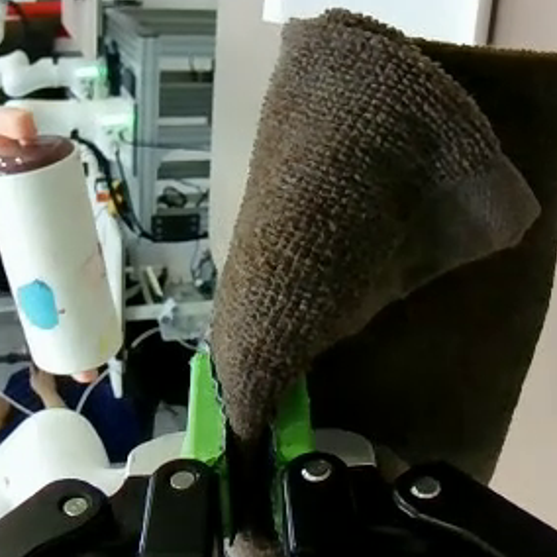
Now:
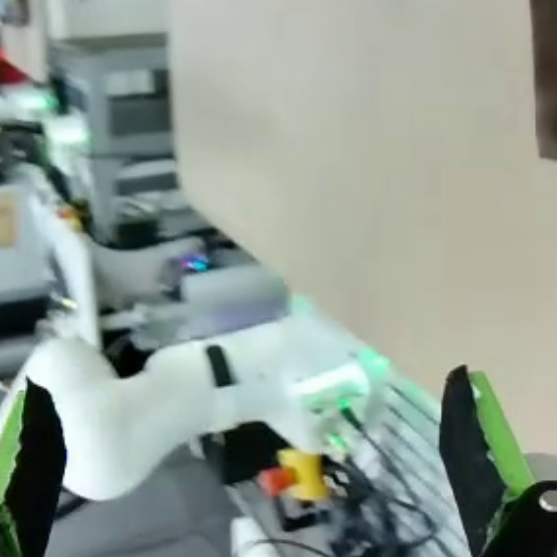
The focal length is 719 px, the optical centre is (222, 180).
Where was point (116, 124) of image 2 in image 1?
[164, 108]
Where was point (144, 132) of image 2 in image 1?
[191, 116]
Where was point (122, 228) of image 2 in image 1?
[158, 219]
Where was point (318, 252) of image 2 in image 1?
hidden
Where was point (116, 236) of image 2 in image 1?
[151, 227]
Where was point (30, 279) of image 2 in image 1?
hidden
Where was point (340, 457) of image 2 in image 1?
out of view
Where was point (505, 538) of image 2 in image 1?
on the gripper
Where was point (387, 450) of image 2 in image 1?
out of view
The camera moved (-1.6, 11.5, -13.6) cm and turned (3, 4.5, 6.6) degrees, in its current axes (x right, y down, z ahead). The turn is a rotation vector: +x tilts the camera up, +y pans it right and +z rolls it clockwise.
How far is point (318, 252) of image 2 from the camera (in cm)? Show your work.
In image 1: hidden, so can't triangulate
Depth ≈ 63.2 cm
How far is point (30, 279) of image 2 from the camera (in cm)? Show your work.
In image 1: hidden, so can't triangulate
Depth ≈ 554.7 cm
